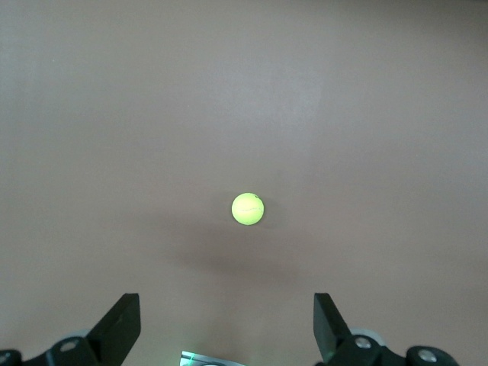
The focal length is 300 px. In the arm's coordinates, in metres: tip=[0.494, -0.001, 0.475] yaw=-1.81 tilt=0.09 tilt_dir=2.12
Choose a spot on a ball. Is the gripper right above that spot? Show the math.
Ball: at (247, 210)
Where the gripper would land: (255, 181)
Gap right in the image ≈ -0.017 m
Gap up in the image ≈ -0.050 m
Image right, in the arm's axes = (cos(yaw), sin(yaw)) = (cos(-1.81), sin(-1.81)) = (-0.237, -0.972)
Image up, in the arm's axes = (-sin(yaw), cos(yaw)) = (0.972, -0.237)
Move = gap right * image right + gap up * image up = -0.017 * (-0.237, -0.972) + (-0.050) * (0.972, -0.237) = (-0.045, 0.028) m
Goal = tip + move = (0.494, -0.001) + (-0.045, 0.028) = (0.449, 0.027) m
Distance to move = sqrt((-0.045)^2 + 0.028^2) = 0.053 m
Lined up (within 0.02 m)? 0.053 >= 0.02, so no
